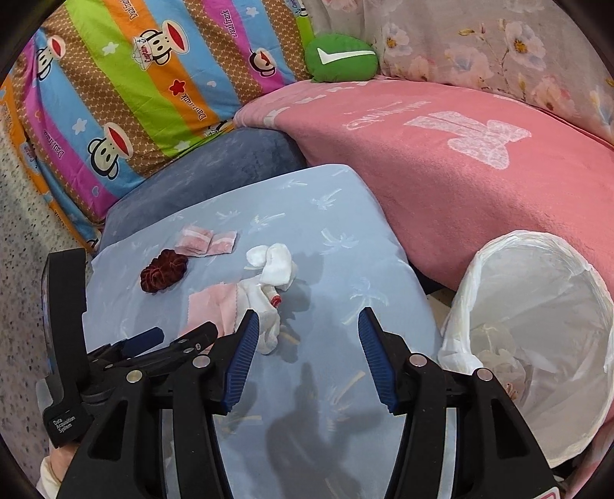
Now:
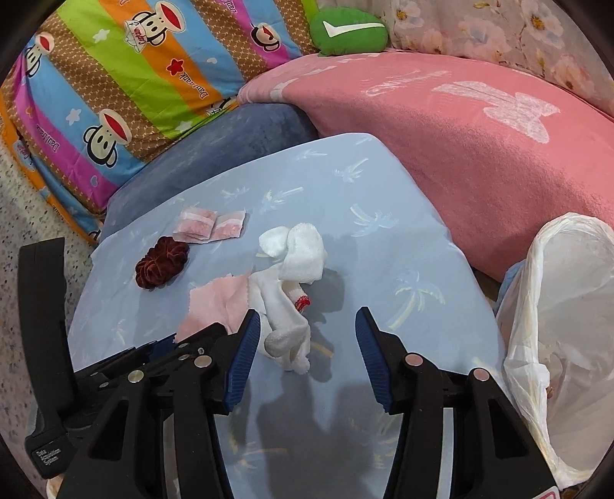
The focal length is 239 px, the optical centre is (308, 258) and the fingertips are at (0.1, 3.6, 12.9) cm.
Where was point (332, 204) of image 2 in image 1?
[307, 228]
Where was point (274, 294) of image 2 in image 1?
[256, 295]
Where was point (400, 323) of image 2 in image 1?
[351, 321]
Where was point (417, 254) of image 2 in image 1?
[371, 268]
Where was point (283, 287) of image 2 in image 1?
[263, 289]
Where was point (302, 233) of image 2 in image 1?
[277, 250]
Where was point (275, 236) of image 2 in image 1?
[258, 252]
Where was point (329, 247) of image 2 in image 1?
[301, 261]
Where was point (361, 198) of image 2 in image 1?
[331, 223]
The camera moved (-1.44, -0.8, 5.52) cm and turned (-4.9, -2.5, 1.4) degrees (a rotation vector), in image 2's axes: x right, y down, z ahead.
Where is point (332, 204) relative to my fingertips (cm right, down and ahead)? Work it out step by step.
In image 1: (307, 228)
Lens distortion: too large to triangulate
Estimated depth: about 24.2 cm
Right of the camera = (x - centre x) * depth / focal length = (332 - 308) * 24.2 / 239 = 2.4 cm
Down from the camera = (y - centre y) * depth / focal length = (204 - 258) * 24.2 / 239 = -5.5 cm
From the fingertips = (right, down, depth) - fingertips = (2.4, -5.5, 24.2) - (0.1, 3.6, 12.9) = (2.3, -9.1, 11.3) cm
Is that point where the fingertips would close? no
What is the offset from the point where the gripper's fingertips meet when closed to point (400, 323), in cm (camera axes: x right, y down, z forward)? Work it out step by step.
In image 1: (351, 321)
Lens distortion: too large to triangulate
Estimated depth: about 15.0 cm
Right of the camera: about 6.2 cm
Down from the camera: about 4.5 cm
From the fingertips = (right, down, depth) - fingertips = (6.2, 4.5, 15.0) - (0.1, 3.6, 12.9) = (6.1, 0.9, 2.1) cm
Is that point where the fingertips would close? no
